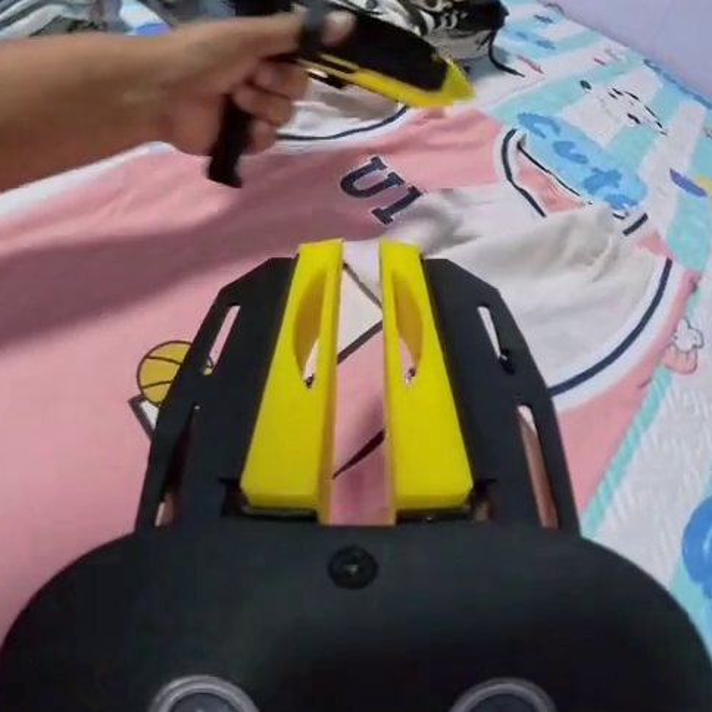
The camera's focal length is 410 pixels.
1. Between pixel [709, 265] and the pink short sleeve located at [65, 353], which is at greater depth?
Pixel [709, 265].
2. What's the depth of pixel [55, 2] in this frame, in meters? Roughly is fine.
Approx. 0.30 meters.
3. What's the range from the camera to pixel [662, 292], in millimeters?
Approx. 284 millimeters.
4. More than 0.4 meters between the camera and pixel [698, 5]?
Yes.
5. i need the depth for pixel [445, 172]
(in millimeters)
Approx. 340 millimeters.
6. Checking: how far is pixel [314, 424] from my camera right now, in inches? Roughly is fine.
Approx. 3 inches.
